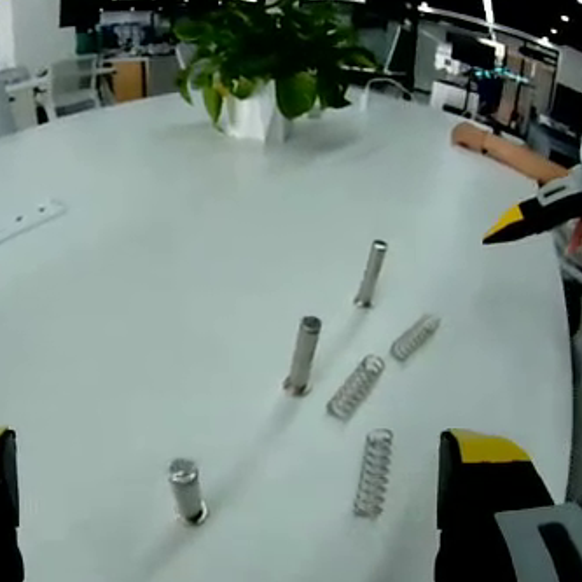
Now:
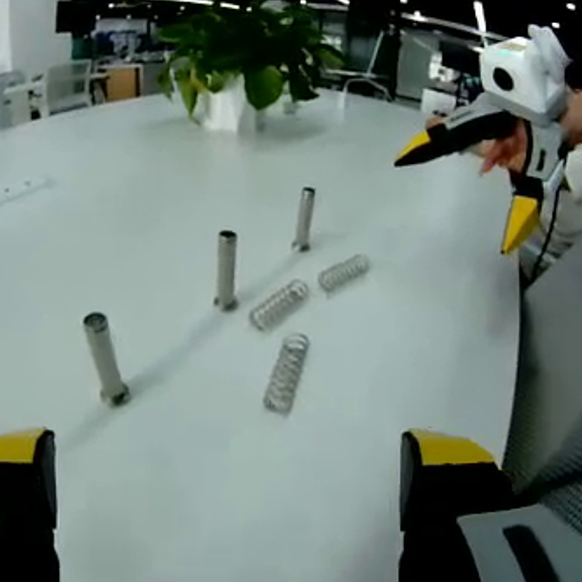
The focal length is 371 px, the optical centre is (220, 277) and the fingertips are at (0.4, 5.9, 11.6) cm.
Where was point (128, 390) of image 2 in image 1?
[205, 507]
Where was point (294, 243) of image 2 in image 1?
[356, 299]
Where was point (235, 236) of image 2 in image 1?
[317, 324]
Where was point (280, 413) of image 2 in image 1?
[368, 522]
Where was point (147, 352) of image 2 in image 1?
[217, 452]
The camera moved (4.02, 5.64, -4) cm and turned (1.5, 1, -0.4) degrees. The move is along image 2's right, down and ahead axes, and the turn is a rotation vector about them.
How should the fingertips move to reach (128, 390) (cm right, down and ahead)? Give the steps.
In image 1: (205, 507)
Lens distortion: too large to triangulate
Estimated depth ~ 19.8 cm
Right of the camera ~ -5.2 cm
Down from the camera ~ 6.4 cm
Offset = (right, down, depth) - fingertips = (-5.2, 6.4, 19.8) - (0.4, 5.9, 11.6) = (-5.6, 0.5, 8.2) cm
Between the fingers? no
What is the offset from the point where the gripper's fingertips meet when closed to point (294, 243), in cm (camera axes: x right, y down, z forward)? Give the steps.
In image 1: (356, 299)
Lens distortion: small
With the camera's turn undone = (356, 299) rotated by (-1.5, -1, 0.4) degrees = (349, 310)
Shift in y = 310 - 243 = 67 px
Pixels from centre = 310 - 277 = 33 px
Depth = (focal length * move down - pixels from centre * move ahead) / shift = (371 * 5.64 - 33 * (-4)) / 67 = (2092.44 - (-132)) / 67 = 2224.44 / 67 = 33.2 cm
Right of the camera ~ 6.8 cm
Down from the camera ~ -3.0 cm
Offset = (right, down, depth) - fingertips = (6.8, -3.0, 33.2) - (0.4, 5.9, 11.6) = (6.4, -8.9, 21.6) cm
Between the fingers? no
